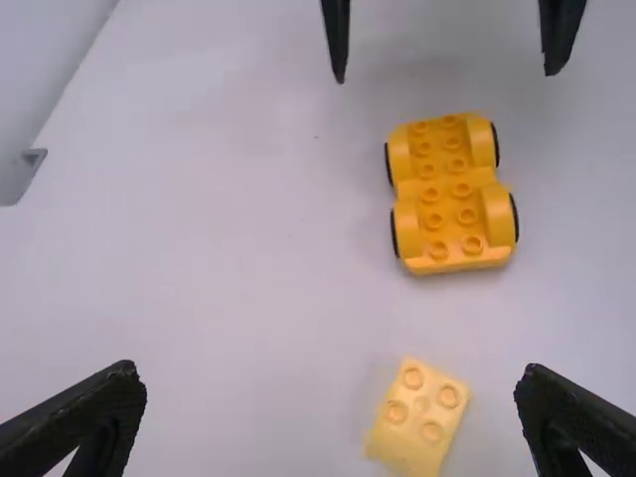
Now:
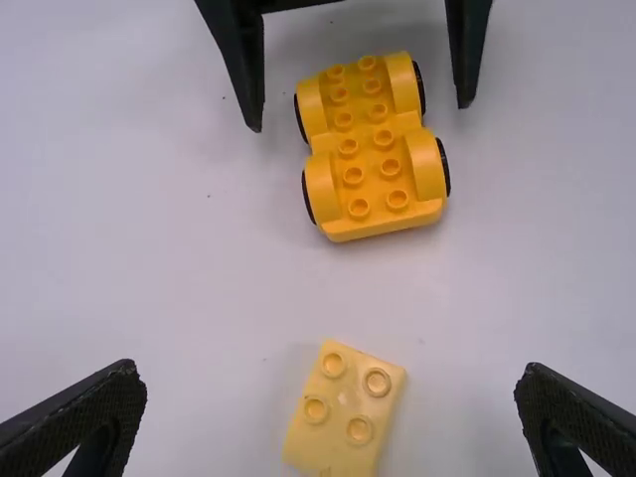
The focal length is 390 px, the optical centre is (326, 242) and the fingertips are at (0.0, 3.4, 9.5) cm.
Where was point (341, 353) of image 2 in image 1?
[419, 369]
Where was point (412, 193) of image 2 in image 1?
[486, 240]
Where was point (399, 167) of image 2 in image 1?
[475, 216]
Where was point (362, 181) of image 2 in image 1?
[441, 225]
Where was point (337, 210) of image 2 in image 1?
[420, 248]
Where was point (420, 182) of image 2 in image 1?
[493, 231]
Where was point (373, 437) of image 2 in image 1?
[443, 439]
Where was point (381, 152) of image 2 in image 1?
[459, 202]
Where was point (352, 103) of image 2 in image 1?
[435, 156]
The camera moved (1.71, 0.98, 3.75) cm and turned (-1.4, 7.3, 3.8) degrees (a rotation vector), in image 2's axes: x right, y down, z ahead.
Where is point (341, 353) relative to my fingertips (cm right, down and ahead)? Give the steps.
Match in image 1: (419, 369)
Lens distortion: small
Without the rotation = (419, 369) rotated by (1.4, -7.3, -3.8) degrees = (375, 351)
Parallax in x = 375 - 341 = 34 px
Pixels from centre = 375 - 326 = 49 px
Depth = (focal length * move right - pixels from centre * move ahead) / parallax = (390 * 1.71 - 49 * 3.75) / 34 = (666.9 - 183.75) / 34 = 483.15 / 34 = 14.2 cm
Right of the camera = (x - centre x) * depth / focal length = (341 - 326) * 14.2 / 390 = 0.5 cm
Down from the camera = (y - centre y) * depth / focal length = (353 - 242) * 14.2 / 390 = 4.0 cm
Offset = (right, down, depth) - fingertips = (0.5, 4.0, 14.2) - (0.0, 3.4, 9.5) = (0.5, 0.6, 4.7) cm
Between the fingers? no
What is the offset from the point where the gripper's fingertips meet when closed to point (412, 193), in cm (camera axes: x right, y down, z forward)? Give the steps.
Match in image 1: (486, 240)
Lens distortion: small
Without the rotation = (486, 240) rotated by (1.4, -7.3, -3.8) degrees = (430, 222)
Parallax in y = 222 - 193 = 29 px
Pixels from centre = 222 - 242 = -20 px
Depth = (focal length * move down - pixels from centre * move ahead) / parallax = (390 * 0.98 - (-20) * 3.75) / 29 = (382.2 - (-75)) / 29 = 457.2 / 29 = 15.8 cm
Right of the camera = (x - centre x) * depth / focal length = (412 - 326) * 15.8 / 390 = 3.5 cm
Down from the camera = (y - centre y) * depth / focal length = (193 - 242) * 15.8 / 390 = -2.0 cm
Offset = (right, down, depth) - fingertips = (3.5, -2.0, 15.8) - (0.0, 3.4, 9.5) = (3.5, -5.4, 6.3) cm
Between the fingers? no
